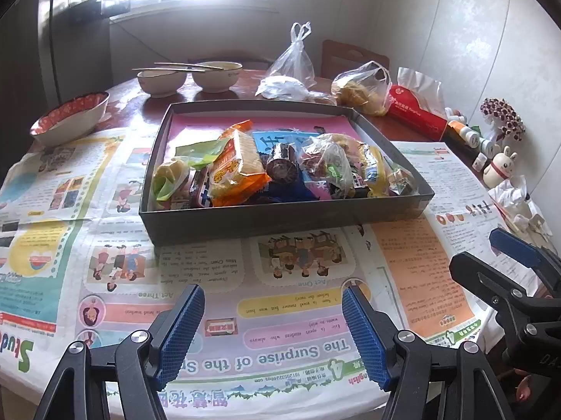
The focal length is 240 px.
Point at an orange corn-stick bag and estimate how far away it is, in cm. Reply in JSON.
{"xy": [238, 173], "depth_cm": 18.0}
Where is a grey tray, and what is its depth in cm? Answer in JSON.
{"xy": [184, 225], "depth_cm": 17.4}
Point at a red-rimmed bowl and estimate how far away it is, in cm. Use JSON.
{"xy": [86, 107], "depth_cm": 32.0}
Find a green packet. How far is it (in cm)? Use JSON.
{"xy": [199, 154], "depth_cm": 22.6}
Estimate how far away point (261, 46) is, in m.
1.041
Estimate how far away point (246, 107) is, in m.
0.330
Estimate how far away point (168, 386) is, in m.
0.116
